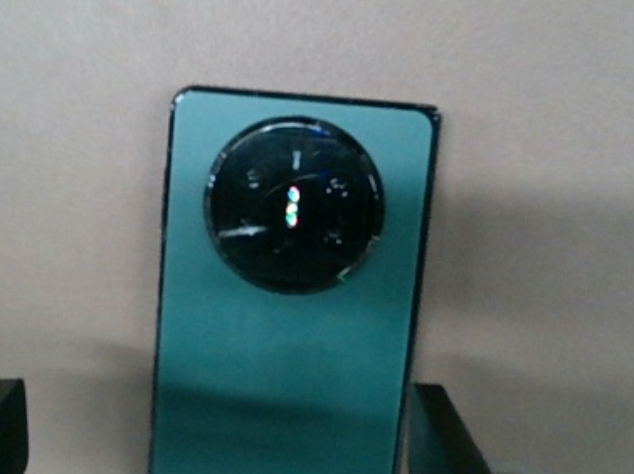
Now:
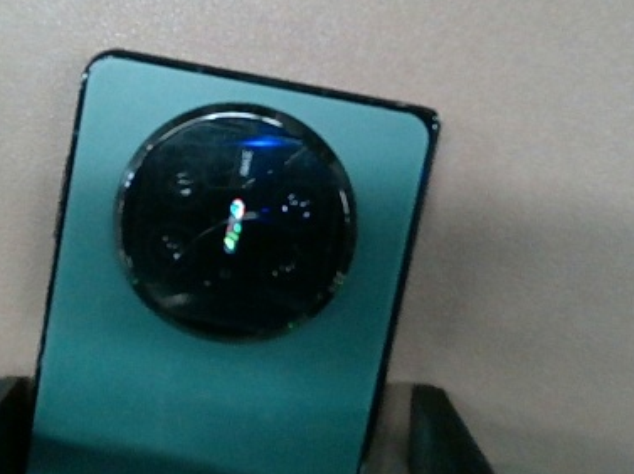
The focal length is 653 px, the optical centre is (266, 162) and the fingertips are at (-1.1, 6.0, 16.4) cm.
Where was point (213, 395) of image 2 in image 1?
[287, 335]
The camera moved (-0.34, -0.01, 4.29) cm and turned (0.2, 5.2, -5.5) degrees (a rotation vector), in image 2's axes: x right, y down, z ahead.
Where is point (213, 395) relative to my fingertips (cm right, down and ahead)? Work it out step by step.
In image 1: (287, 335)
Lens distortion: small
Without the rotation = (287, 335) rotated by (-0.2, -5.2, 5.5) degrees = (211, 336)
Disparity in y = 336 - 395 = -59 px
Pixels from centre = 336 - 162 = 174 px
Depth = (focal length × move down - pixels from centre × move ahead) / disparity = (653 × (-0.01) - 174 × 4.29) / (-59) = (-6.53 - 746.46) / (-59) = -752.99 / (-59) = 12.8 cm
Right of the camera = (x - centre x) × depth / focal length = (213 - 266) × 12.8 / 653 = -1.0 cm
Down from the camera = (y - centre y) × depth / focal length = (395 - 162) × 12.8 / 653 = 4.6 cm
From the fingertips = (right, down, depth) - fingertips = (-1.0, 4.6, 12.8) - (-1.1, 6.0, 16.4) = (0.1, -1.4, -3.6) cm
Between the fingers? maybe
